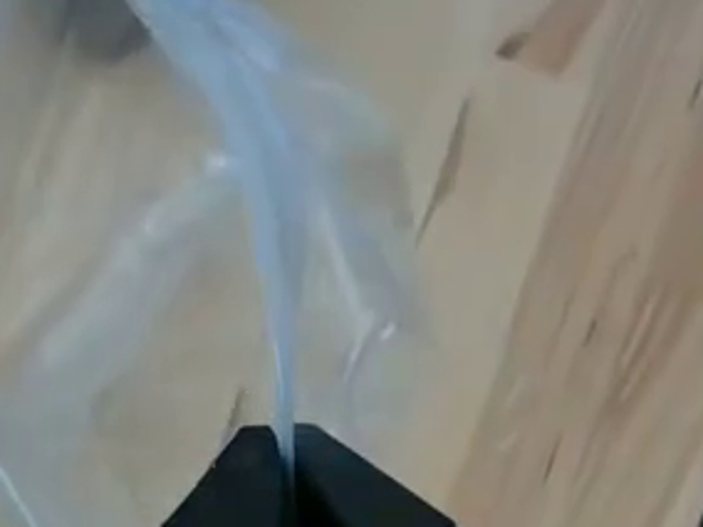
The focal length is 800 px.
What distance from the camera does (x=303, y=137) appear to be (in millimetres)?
309

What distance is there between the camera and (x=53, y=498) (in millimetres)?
271

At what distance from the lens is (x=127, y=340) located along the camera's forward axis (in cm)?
28.3

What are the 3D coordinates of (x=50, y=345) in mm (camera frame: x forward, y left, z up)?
(275, 108, -29)

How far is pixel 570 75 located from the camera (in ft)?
1.119

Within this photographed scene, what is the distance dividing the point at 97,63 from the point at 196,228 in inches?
2.80

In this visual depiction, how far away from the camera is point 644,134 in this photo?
34.8 cm

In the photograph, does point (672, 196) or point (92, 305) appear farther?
point (672, 196)

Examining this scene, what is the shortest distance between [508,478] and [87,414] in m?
0.163

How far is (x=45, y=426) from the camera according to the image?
0.272m

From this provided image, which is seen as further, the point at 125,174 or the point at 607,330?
the point at 607,330

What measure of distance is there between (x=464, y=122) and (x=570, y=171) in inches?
1.83

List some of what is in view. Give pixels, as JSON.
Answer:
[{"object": "crinkled clear plastic bag", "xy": [125, 246]}]

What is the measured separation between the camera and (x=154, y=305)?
0.287 m

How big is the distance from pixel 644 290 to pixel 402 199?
0.340ft

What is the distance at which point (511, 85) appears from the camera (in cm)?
33.4

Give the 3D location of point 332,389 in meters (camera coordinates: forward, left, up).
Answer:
(0.304, 0.008, -0.048)
